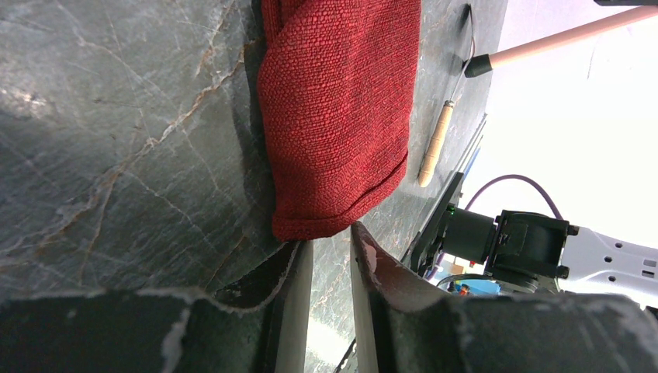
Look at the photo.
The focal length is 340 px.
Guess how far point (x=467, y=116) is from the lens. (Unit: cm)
45.7

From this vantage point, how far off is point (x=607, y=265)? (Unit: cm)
32.6

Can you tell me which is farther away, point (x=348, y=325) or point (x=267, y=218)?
point (x=348, y=325)

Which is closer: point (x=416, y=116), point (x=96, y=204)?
point (x=96, y=204)

